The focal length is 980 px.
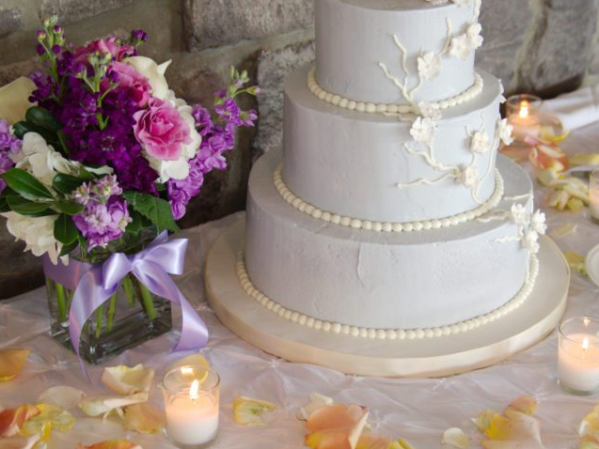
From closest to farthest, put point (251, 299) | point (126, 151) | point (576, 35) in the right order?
point (126, 151), point (251, 299), point (576, 35)

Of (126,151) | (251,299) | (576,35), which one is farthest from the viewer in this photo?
(576,35)

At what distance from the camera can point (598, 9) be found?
6.82ft

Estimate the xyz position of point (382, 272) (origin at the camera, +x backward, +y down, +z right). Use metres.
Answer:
(-1.22, 0.06, 0.10)

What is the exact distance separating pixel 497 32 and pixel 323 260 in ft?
2.87

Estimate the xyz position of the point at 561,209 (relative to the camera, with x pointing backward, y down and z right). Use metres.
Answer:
(-1.61, -0.03, 0.43)

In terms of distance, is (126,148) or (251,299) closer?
(126,148)

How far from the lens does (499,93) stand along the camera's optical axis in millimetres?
1278

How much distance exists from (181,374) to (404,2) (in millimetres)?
516

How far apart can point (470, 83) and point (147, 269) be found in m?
0.48

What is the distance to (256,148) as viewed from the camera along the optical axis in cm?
168

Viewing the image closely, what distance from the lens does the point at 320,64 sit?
49.9 inches

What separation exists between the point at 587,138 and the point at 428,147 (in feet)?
2.56

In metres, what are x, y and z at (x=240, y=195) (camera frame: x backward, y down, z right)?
(-1.69, -0.05, -0.10)

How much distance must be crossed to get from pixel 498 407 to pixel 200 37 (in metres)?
0.73

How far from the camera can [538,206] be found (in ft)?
5.36

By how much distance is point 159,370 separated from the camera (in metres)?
1.25

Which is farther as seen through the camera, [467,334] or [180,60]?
[180,60]

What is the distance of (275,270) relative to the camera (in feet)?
4.28

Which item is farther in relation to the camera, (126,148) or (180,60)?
(180,60)

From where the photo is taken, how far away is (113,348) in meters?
1.29

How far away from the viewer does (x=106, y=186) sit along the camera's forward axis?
1.10 m

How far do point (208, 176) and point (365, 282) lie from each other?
0.49 m
